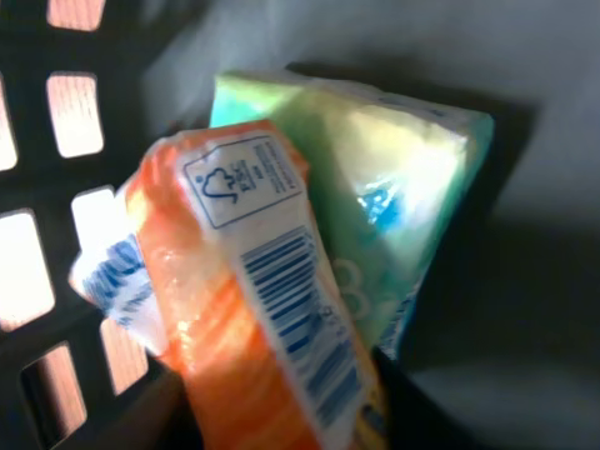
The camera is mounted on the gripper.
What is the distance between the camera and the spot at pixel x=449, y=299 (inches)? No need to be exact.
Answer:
4 inches from the camera.
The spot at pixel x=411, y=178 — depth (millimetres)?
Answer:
The spot at pixel x=411, y=178 sits about 72 millimetres away.
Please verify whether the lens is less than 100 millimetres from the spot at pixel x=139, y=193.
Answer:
yes
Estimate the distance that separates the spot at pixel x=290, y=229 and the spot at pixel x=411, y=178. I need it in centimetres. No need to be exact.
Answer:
I'd say 2 centimetres.
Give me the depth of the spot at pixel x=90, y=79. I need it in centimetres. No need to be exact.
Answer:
Around 10 centimetres.
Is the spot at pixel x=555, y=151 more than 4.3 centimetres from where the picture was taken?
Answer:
yes
